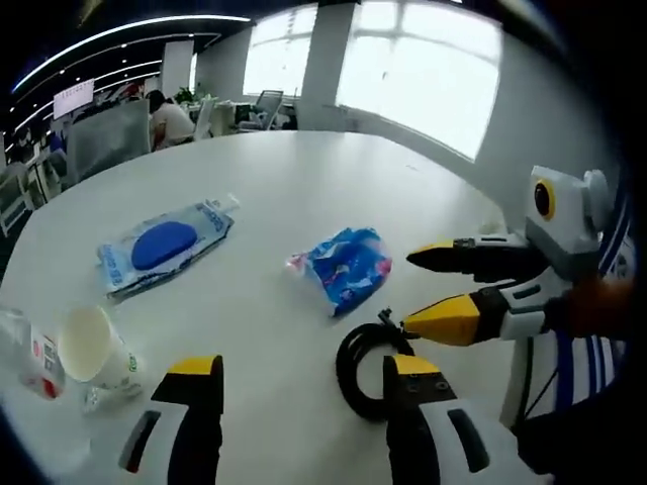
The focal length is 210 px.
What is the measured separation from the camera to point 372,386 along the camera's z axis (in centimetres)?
19.0

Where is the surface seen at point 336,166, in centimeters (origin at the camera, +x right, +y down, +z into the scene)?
(5.7, -25.1, 56.4)

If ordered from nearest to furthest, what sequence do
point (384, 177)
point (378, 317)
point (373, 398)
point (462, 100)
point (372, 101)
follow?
point (373, 398)
point (378, 317)
point (384, 177)
point (462, 100)
point (372, 101)

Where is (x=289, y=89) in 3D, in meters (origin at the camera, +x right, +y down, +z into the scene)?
(-0.375, -2.394, 2.387)

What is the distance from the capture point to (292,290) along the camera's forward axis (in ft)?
0.868

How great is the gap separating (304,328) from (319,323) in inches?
0.74

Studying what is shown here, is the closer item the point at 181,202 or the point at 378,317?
the point at 378,317

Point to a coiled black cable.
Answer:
(363, 366)

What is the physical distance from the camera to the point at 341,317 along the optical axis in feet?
0.807

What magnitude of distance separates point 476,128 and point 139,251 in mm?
2141

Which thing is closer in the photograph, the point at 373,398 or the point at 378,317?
the point at 373,398

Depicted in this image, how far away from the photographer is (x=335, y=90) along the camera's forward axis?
6.429ft

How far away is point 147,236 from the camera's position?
0.260 metres

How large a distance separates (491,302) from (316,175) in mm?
475

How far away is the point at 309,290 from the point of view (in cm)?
26.7

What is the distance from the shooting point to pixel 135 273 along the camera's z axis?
0.219 metres

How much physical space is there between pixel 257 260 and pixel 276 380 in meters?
0.163

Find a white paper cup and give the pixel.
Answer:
(93, 352)

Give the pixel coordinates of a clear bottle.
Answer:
[28, 356]

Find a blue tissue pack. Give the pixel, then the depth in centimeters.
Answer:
(346,268), 27.3 centimeters

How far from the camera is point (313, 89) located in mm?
2117
